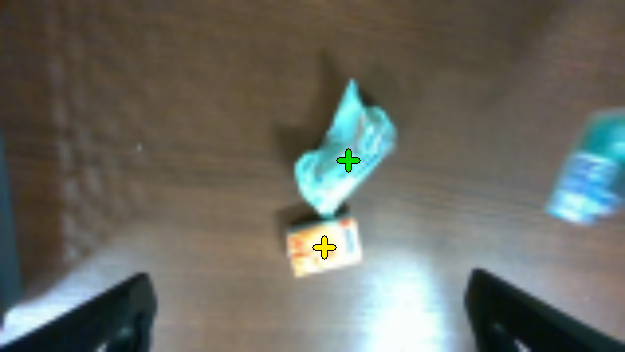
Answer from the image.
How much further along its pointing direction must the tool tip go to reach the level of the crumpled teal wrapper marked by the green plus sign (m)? 0.200
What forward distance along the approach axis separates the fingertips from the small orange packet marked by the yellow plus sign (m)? 0.195
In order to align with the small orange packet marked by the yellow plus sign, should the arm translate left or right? right
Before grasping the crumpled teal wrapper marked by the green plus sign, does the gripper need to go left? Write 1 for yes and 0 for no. 0
